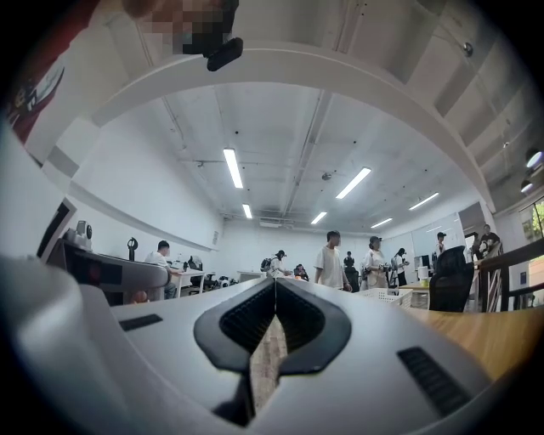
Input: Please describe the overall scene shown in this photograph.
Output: The photograph is a wide fisheye view of a bright indoor room with white walls, in which several people are standing or working near tables. A dark gripper on a pale grey surface occupies the foreground. Lights are mounted on the ceiling, and a wooden surface is visible on the right.
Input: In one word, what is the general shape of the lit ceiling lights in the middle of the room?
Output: Rectangular
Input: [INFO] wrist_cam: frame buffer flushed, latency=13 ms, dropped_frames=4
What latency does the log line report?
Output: 13 ms
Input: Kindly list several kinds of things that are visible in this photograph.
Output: People, ceiling lights, tables, a chair, a gripper
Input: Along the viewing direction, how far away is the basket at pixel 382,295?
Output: The basket at pixel 382,295 sits 57 cm from the camera.
